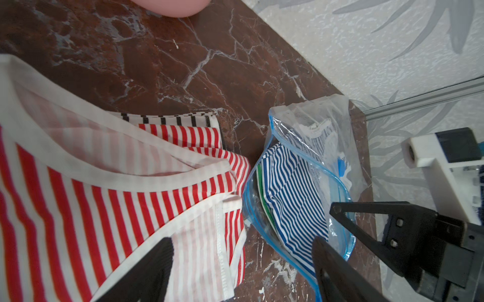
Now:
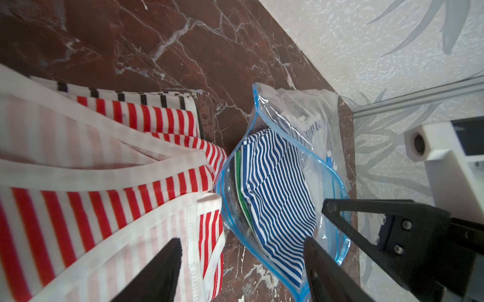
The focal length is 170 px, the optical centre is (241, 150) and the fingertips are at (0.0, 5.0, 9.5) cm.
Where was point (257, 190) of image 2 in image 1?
[277, 196]
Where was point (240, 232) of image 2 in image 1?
[264, 232]
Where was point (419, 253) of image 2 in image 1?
[409, 245]
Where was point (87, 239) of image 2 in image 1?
[149, 227]
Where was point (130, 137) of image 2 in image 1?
[176, 151]
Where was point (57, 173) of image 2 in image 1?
[132, 179]
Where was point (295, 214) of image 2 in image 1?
[311, 215]
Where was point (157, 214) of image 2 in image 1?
[194, 210]
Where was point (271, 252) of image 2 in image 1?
[292, 249]
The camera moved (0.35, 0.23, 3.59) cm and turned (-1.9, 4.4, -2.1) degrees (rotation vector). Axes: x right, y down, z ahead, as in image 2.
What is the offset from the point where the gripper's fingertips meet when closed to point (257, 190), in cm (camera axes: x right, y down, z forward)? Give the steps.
Match in image 1: (277, 196)
Lens distortion: small
With the camera's turn undone = (277, 196) rotated by (1.9, -4.4, 2.1) degrees = (262, 190)
Disparity in x = 262 − 257 = 5 px, too small to triangulate
Estimated depth ≈ 25.3 cm
Right of the camera ≈ 2.4 cm
Down from the camera ≈ 5.7 cm
Offset = (right, down, depth) − fingertips = (2.4, 5.7, 25.3) − (0.0, 5.0, 9.5) = (2.4, 0.7, 15.8) cm
Would closing now pinch that exact spot? no
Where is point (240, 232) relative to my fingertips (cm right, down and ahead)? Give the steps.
Match in image 1: (264, 232)
Lens distortion: small
With the camera's turn undone = (264, 232) rotated by (1.9, -4.4, 2.1) degrees = (248, 225)
Disparity in x = 248 − 240 = 8 px, too small to triangulate
Estimated depth ≈ 21.7 cm
Right of the camera ≈ -0.1 cm
Down from the camera ≈ 9.9 cm
Offset = (right, down, depth) − fingertips = (-0.1, 9.9, 21.7) − (0.0, 5.0, 9.5) = (-0.1, 4.9, 12.2) cm
Would closing now pinch that exact spot? no
